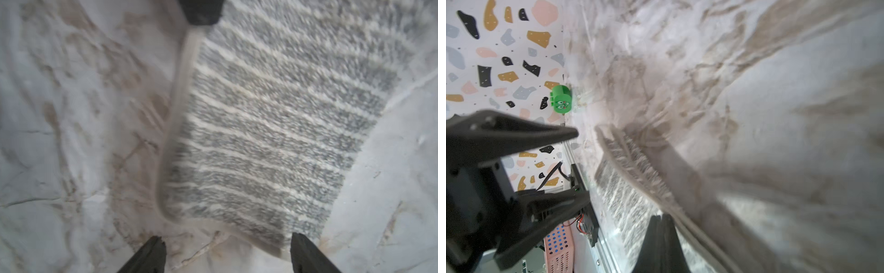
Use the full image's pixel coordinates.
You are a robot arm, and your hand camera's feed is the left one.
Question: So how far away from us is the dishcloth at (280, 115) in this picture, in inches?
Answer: Around 4.2in

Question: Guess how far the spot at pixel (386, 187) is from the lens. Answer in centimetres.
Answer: Around 11.4cm

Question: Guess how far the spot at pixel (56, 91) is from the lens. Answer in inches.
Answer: Around 5.9in

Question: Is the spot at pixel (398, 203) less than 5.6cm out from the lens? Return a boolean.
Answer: False

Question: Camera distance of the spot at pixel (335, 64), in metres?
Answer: Around 0.096m

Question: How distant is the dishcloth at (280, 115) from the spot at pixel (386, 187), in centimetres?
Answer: Around 8.9cm

